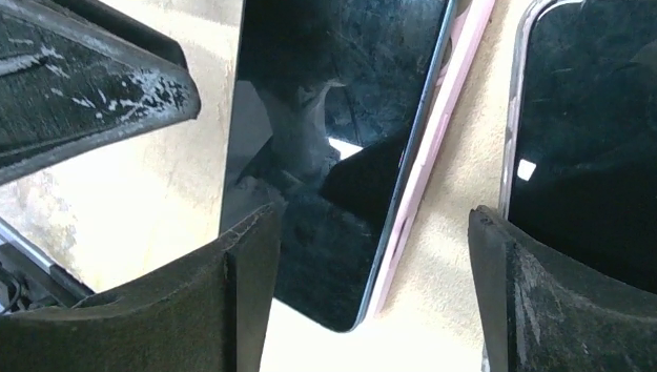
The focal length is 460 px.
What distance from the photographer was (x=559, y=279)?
0.270 ft

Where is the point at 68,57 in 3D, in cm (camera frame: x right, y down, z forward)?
(-6.0, -3.0, 11.1)

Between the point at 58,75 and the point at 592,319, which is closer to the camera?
the point at 592,319

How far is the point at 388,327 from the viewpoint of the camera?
0.631ft

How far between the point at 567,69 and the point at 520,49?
0.52 inches

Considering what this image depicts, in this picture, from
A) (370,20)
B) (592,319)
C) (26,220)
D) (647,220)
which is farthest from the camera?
(26,220)

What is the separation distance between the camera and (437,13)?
0.402 ft

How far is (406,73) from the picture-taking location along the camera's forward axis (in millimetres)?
134

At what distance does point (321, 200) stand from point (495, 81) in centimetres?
7.5

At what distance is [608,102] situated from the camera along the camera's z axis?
107mm

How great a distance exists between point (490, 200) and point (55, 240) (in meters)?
0.34

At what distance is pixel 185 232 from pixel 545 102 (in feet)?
0.66

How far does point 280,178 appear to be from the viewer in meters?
0.18

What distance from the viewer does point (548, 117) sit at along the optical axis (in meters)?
0.12

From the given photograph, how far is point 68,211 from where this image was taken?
33.5cm

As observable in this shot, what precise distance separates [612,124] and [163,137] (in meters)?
0.20

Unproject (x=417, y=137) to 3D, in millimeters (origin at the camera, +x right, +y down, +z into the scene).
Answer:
(28, -15, 140)

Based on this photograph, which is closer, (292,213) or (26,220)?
(292,213)

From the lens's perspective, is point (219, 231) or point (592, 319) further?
point (219, 231)

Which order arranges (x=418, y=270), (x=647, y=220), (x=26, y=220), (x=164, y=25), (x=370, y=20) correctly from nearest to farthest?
(x=647, y=220), (x=370, y=20), (x=418, y=270), (x=164, y=25), (x=26, y=220)

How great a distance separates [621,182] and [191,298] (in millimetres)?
106

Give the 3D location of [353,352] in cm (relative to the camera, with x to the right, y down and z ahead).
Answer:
(1.2, 7.6, 21.0)

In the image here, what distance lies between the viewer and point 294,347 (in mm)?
234
